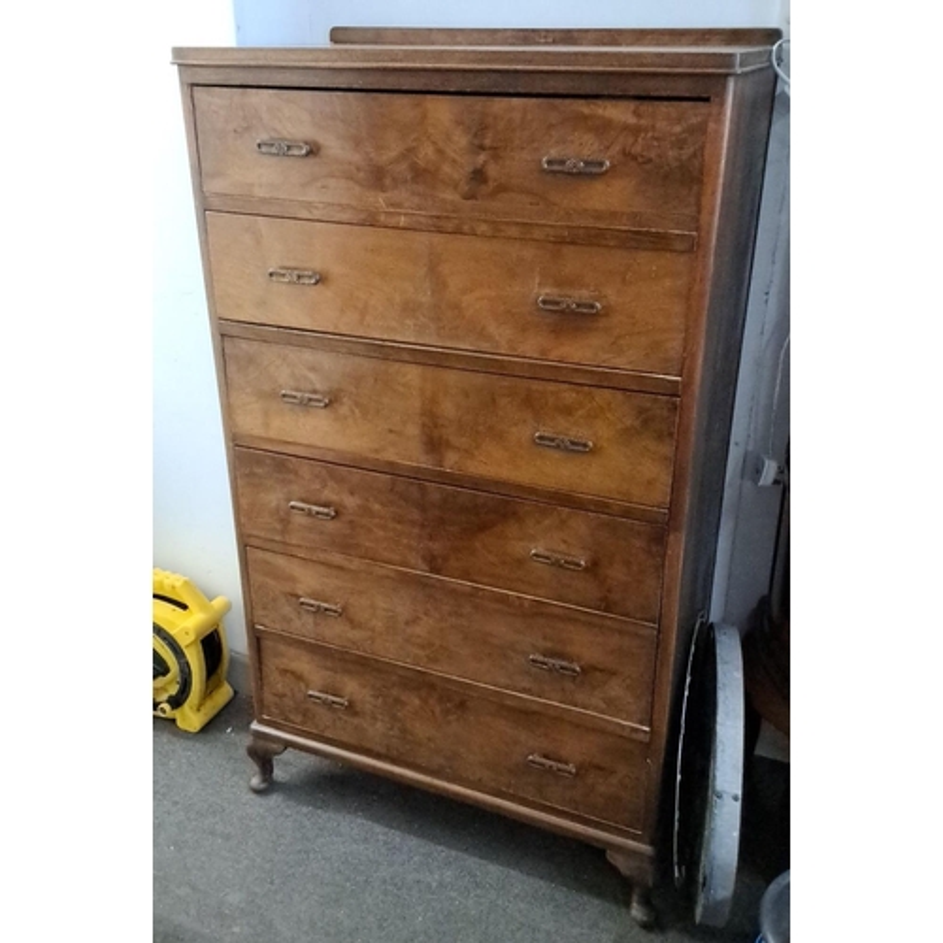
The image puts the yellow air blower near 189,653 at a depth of 2.79 m.
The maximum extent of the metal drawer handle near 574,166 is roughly 0.09 m.
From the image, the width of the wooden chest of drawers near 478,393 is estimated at 0.76 m.
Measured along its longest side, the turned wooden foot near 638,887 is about 0.13 m.
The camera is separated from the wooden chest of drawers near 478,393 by 2.13 m.
